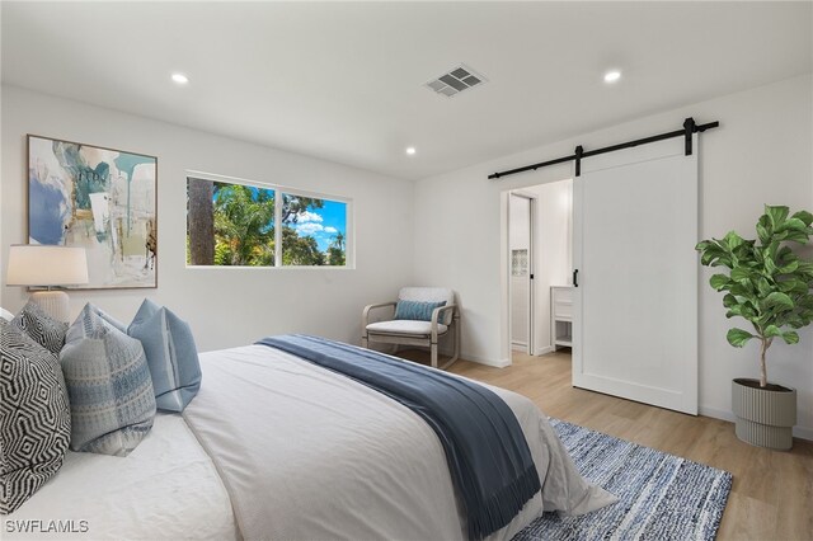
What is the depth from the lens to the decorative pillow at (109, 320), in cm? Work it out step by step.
Opposite edges: (86, 305), (126, 331)
Real span across the line of sight ≈ 20.2 cm
Apparent span = √((126 − 86)² + (331 − 305)²) = 48 px
Focal length ≈ 350 px
Depth = focal length × real span / apparent span = 350 × 20.2 / 48 = 147.3 cm
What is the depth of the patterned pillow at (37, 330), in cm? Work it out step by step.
Opposite edges: (17, 314), (64, 344)
Real span across the line of sight ≈ 18.3 cm
Apparent span = √((64 − 17)² + (344 − 314)²) = 56 px
Depth = focal length × real span / apparent span = 350 × 18.3 / 56 = 114.4 cm
